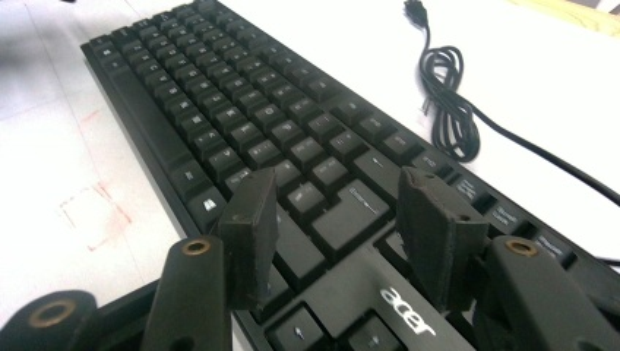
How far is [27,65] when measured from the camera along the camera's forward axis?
0.28m

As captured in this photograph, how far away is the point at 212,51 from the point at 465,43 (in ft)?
0.69

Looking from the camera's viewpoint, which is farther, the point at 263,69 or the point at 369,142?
the point at 263,69

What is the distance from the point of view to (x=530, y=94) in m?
0.23

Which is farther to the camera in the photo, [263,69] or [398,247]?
[263,69]

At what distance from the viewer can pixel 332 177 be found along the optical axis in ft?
0.51

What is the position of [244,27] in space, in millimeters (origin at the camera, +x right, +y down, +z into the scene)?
(-53, -122, 261)

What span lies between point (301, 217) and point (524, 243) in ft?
0.30

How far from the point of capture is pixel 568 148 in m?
0.19

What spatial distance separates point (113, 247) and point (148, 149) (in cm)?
5.7

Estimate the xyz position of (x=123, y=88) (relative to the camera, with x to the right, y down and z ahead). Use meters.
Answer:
(-0.130, -0.060, 0.221)

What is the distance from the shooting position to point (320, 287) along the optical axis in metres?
0.13

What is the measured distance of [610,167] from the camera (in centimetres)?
18.1

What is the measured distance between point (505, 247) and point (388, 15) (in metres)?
0.30

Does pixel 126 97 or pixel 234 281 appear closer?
pixel 234 281

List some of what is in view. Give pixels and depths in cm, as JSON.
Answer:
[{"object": "printed logo", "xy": [407, 310], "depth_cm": 12.1}]

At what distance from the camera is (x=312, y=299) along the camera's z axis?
12.5cm

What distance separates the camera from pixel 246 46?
24.6 centimetres
